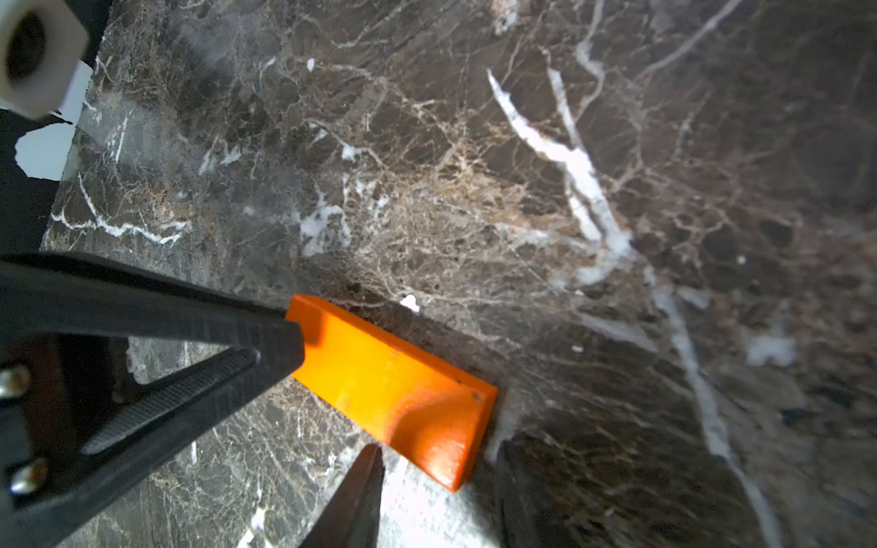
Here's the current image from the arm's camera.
Verify: TCP axis passes within 4 centimetres of the slanted orange block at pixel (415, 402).
A: No
B: Yes
Answer: B
Along the approach direction, how far must the gripper still advance to reach the slanted orange block?
Answer: 0.8 centimetres
